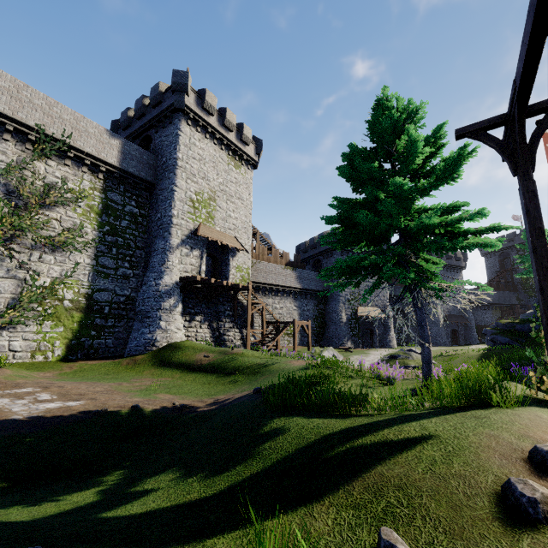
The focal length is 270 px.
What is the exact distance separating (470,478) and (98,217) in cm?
2297

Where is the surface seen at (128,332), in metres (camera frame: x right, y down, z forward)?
(-10.83, 4.37, 20.44)

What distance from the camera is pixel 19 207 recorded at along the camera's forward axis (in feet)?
52.5

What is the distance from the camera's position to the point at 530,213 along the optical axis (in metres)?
6.00

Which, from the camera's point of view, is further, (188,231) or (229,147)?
(229,147)

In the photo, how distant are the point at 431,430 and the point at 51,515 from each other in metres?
4.78

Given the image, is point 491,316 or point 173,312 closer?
point 173,312

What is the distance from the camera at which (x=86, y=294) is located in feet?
60.3

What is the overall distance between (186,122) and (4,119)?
38.3 feet

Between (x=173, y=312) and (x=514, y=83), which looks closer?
(x=514, y=83)

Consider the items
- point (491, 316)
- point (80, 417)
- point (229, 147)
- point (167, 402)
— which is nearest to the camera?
point (80, 417)

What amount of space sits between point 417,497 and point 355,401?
2598 mm

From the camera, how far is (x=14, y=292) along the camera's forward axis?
15.5m

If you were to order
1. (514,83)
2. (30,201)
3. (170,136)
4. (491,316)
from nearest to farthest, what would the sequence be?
(514,83) → (30,201) → (170,136) → (491,316)

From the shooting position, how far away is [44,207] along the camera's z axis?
17.0 meters

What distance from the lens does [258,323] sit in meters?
31.5

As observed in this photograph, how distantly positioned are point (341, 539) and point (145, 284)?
67.3ft

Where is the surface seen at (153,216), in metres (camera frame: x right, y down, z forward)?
(-9.82, -4.72, 22.36)

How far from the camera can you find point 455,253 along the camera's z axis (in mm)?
50562

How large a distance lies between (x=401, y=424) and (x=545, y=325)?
13.9ft

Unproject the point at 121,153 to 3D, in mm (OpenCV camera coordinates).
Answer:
(-11627, -9152, 20844)

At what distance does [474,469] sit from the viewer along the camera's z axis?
276cm

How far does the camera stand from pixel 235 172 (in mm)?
28016
